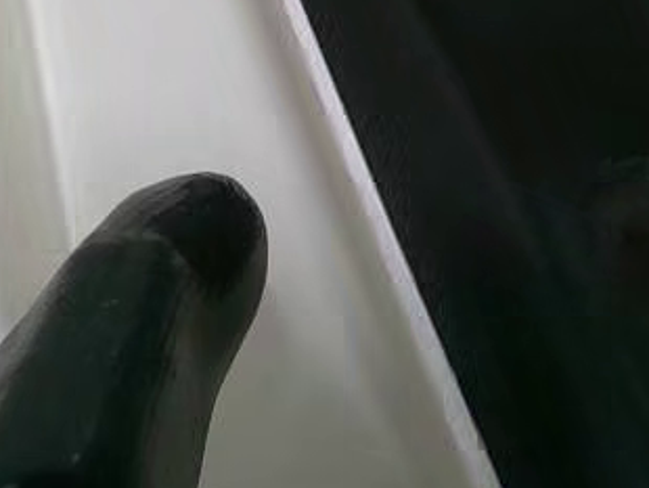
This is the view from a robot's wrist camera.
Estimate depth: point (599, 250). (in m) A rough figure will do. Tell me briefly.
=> Around 0.10 m.
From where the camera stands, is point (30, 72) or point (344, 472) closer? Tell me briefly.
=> Should be point (344, 472).
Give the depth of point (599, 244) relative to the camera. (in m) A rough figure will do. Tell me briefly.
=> Its depth is about 0.10 m.
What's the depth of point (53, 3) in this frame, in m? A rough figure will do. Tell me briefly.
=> Its depth is about 0.19 m.
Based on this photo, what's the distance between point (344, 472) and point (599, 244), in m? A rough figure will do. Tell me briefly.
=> Roughly 0.05 m.
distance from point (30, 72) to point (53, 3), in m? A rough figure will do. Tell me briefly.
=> Somewhere around 0.02 m.
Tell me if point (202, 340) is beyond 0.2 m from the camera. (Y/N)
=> N
